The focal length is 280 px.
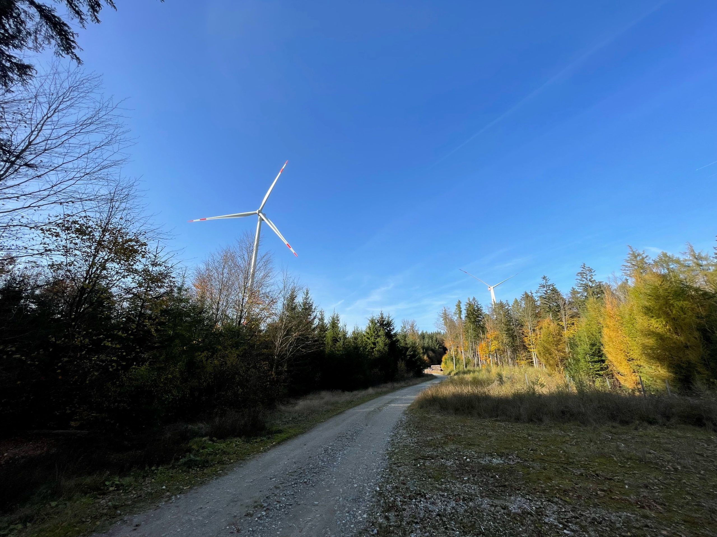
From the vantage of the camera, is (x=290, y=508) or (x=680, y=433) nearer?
(x=290, y=508)

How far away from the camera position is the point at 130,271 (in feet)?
32.9

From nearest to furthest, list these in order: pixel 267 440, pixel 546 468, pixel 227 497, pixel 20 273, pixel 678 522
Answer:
1. pixel 678 522
2. pixel 227 497
3. pixel 546 468
4. pixel 20 273
5. pixel 267 440

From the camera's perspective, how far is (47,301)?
8.70 metres

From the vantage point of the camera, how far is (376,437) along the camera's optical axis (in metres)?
10.6

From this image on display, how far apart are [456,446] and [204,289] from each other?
885 inches

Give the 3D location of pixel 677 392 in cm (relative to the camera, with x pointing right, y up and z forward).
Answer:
(1914, -744, 1656)

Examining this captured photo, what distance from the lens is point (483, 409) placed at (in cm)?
1426

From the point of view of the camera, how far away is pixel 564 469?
6484 millimetres

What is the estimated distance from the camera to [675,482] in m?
5.49

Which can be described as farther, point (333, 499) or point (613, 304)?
point (613, 304)

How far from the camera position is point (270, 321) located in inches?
857

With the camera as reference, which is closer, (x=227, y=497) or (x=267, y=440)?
(x=227, y=497)

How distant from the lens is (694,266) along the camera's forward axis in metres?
20.5

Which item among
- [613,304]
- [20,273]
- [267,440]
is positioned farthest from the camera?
[613,304]

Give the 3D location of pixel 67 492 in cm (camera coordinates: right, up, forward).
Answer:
(-564, -435, 535)

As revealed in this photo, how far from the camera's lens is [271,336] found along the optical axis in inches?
837

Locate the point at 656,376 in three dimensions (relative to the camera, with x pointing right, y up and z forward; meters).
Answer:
(21.24, -7.74, 19.72)

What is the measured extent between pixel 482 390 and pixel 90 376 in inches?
784

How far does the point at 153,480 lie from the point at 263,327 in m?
15.0

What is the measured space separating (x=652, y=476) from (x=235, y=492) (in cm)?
874

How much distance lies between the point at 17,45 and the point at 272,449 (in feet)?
36.4

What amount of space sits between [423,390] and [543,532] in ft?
55.6
